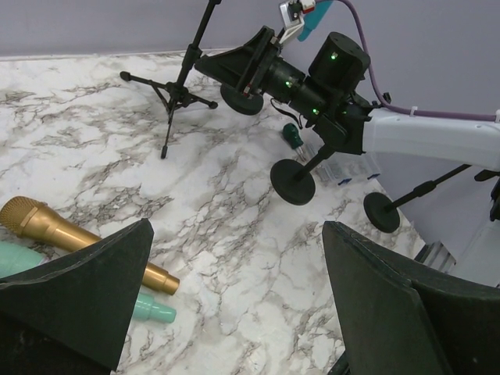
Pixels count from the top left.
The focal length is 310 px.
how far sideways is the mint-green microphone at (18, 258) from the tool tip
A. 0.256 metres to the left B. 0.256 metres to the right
A
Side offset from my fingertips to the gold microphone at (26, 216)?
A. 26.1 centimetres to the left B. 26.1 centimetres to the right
A
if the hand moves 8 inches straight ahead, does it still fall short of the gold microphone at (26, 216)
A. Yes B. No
B
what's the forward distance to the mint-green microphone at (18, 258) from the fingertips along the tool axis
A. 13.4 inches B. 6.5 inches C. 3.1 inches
C
